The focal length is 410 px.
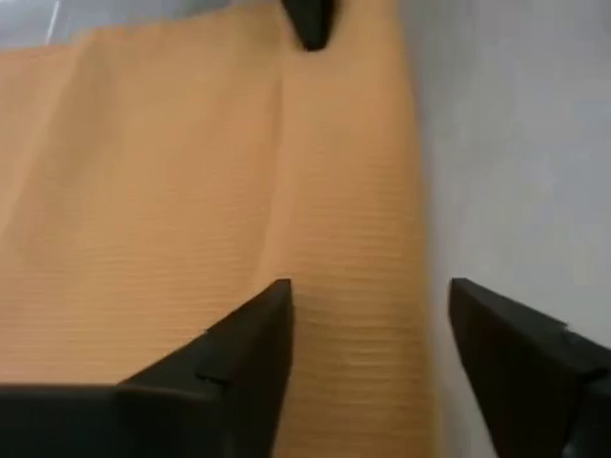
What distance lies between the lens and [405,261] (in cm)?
14.1

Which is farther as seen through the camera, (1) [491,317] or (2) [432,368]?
(2) [432,368]

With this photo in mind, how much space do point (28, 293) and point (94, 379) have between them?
0.059 meters

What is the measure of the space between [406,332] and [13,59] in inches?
12.12

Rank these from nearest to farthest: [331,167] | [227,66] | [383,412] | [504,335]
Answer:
[504,335] < [383,412] < [331,167] < [227,66]

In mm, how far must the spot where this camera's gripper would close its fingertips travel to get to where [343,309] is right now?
28

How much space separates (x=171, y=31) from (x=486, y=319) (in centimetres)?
24.7

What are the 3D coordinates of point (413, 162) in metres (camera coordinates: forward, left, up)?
(0.161, -0.043, 0.026)

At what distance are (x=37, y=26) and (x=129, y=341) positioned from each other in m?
0.253

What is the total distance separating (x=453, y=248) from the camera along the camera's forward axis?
0.484ft

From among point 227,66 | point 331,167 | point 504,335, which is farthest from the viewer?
point 227,66

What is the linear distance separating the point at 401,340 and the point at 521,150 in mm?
89

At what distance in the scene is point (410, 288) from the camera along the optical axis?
0.138 metres

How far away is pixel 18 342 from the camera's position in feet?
0.596

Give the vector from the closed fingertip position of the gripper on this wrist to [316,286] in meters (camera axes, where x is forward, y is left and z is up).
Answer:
(0.032, 0.014, 0.000)

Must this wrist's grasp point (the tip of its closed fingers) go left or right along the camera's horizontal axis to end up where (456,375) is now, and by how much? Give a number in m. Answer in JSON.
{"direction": "right", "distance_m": 0.031}

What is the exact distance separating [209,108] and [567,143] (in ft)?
0.539

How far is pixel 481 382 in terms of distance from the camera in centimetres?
8.5

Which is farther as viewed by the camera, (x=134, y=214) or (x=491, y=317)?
(x=134, y=214)

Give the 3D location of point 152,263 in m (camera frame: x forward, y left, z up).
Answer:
(0.179, 0.065, -0.015)

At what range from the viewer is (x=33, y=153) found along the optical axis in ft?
0.770

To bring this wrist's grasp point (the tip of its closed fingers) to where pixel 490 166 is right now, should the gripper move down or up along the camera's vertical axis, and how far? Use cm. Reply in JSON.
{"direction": "up", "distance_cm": 4.5}

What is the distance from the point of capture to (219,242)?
17.5 cm

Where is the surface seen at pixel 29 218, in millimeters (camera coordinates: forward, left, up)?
(213, 137, 5)

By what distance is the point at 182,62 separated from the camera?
0.236m

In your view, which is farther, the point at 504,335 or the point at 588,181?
the point at 588,181

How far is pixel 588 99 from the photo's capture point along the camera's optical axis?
15.6cm
